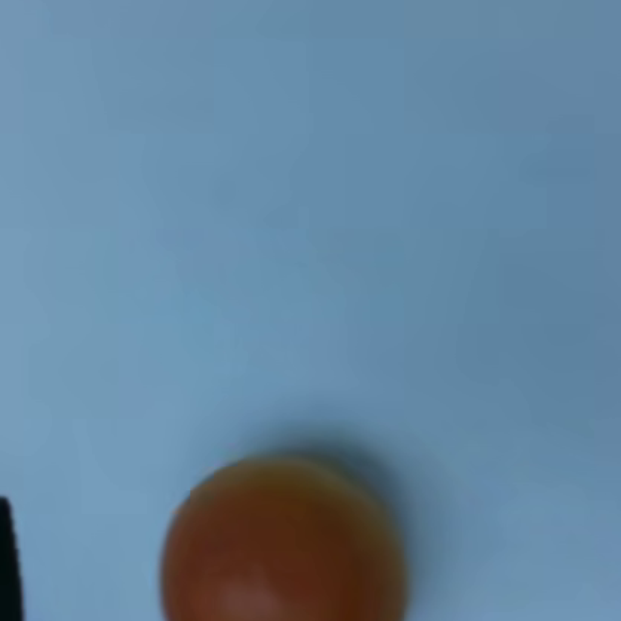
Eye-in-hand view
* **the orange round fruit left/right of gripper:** left
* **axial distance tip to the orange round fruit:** 7.9 cm
